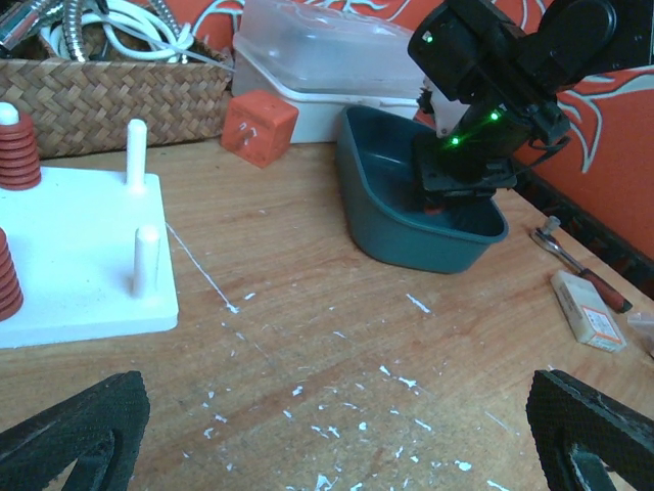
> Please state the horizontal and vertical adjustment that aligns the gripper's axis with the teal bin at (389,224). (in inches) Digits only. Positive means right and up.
[1.8, -2.4]
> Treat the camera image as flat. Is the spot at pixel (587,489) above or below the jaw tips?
Below
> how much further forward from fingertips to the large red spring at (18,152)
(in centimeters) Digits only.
20.2
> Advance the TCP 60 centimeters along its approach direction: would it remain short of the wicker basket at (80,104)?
No
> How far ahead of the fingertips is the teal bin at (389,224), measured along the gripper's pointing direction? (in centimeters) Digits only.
26.2
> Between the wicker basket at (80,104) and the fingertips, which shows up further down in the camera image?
The fingertips
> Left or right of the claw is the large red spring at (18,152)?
left
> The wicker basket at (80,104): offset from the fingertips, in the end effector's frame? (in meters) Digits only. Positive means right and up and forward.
[-0.213, 0.040, 0.271]
